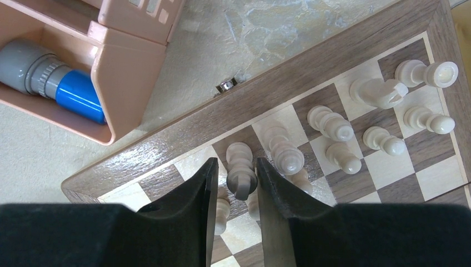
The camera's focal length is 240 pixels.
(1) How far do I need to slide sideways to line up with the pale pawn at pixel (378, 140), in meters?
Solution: right 0.092 m
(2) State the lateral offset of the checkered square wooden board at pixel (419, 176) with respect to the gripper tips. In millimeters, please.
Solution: right 136 mm
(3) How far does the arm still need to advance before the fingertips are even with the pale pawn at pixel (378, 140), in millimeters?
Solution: ~15 mm
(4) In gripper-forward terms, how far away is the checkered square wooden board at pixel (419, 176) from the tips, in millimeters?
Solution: ~7 mm
